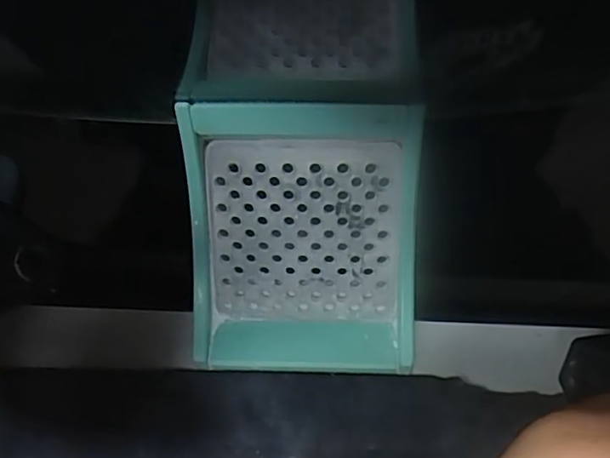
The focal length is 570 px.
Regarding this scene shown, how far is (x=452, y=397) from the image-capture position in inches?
7.38

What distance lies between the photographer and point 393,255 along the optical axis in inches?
7.57

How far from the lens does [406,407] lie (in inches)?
7.32

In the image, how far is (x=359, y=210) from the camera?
18.9cm

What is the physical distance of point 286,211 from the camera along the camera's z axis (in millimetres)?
190

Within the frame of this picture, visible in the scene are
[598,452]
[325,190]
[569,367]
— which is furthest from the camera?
[325,190]

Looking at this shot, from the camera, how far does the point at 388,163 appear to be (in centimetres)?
18.4

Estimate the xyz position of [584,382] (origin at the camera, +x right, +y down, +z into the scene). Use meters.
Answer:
(0.079, 0.043, 0.161)

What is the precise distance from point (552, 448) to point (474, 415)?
0.353ft

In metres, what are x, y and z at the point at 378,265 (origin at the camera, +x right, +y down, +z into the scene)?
(0.025, 0.012, 0.193)

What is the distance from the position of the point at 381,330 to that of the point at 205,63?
108 millimetres

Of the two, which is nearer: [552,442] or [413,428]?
[552,442]

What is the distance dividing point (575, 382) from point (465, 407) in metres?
0.04

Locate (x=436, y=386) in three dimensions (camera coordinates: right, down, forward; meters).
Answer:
(0.044, 0.053, 0.190)

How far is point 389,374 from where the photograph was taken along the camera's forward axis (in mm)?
191

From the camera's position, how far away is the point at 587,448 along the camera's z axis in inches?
3.14

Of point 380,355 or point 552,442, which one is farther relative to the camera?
point 380,355

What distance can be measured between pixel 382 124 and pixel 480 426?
101 millimetres

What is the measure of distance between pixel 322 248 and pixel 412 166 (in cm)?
4.1

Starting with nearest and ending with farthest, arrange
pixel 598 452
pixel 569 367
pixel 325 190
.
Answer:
1. pixel 598 452
2. pixel 569 367
3. pixel 325 190

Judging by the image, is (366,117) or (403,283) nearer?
(366,117)

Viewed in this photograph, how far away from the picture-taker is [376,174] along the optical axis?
0.18m

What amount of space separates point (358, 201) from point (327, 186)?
0.038 ft
